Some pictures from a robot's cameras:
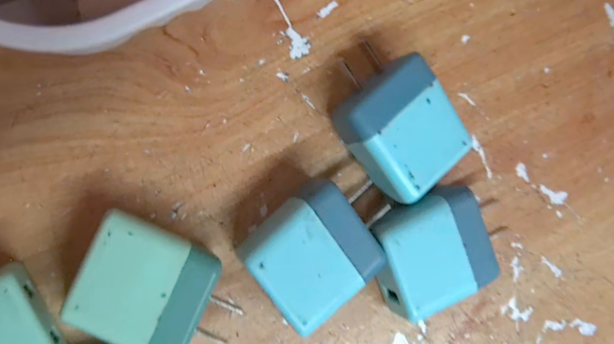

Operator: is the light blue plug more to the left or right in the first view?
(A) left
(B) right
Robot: B
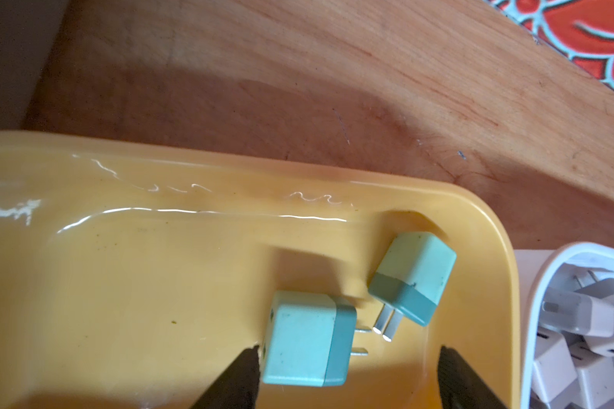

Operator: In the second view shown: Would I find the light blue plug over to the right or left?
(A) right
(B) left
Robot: A
